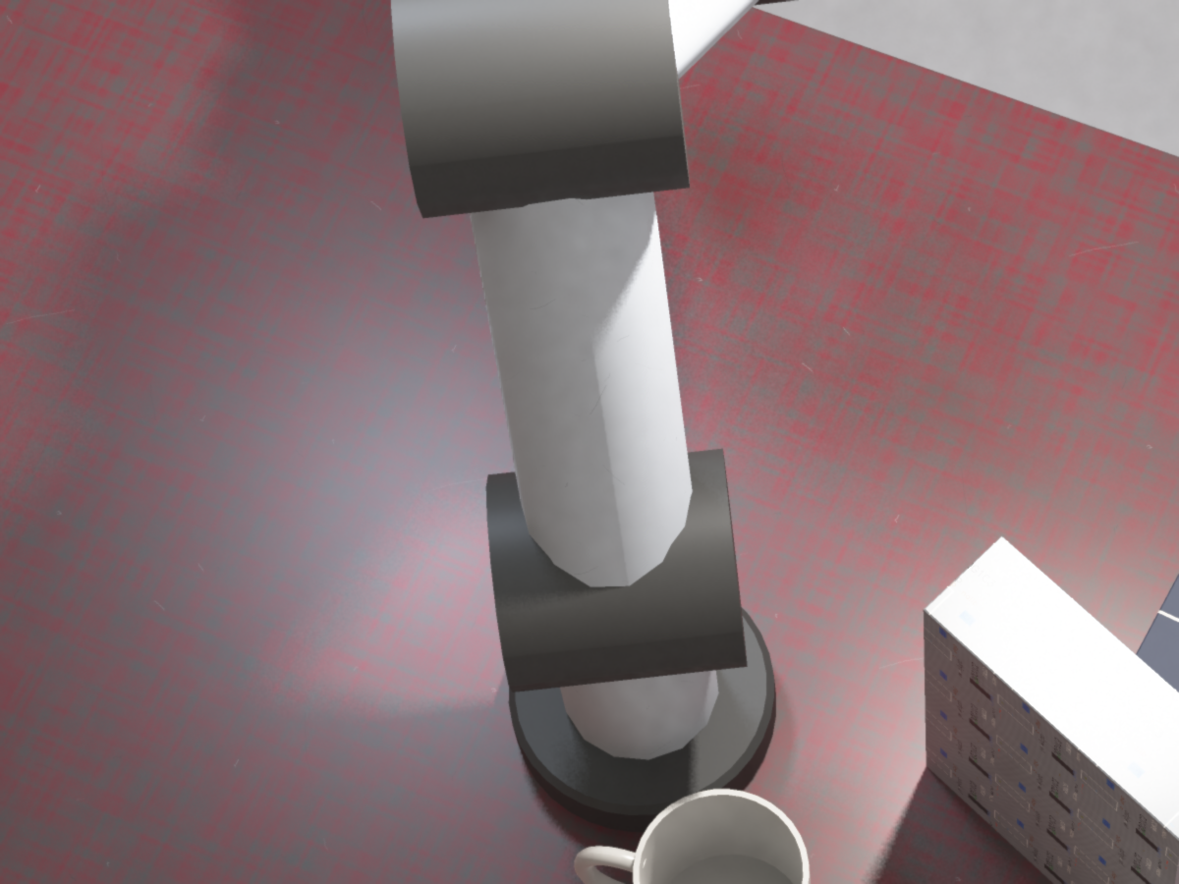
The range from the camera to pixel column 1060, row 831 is 2.0 metres.
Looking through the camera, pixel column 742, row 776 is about 2.1 metres away.
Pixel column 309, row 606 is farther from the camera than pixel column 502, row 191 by 0.5 metres.
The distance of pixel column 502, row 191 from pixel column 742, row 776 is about 0.5 metres.
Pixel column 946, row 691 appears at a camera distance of 1.9 metres.
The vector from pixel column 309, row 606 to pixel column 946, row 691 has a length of 0.4 metres.
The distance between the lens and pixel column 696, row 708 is 2.0 metres.
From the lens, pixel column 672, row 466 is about 1.8 metres away.
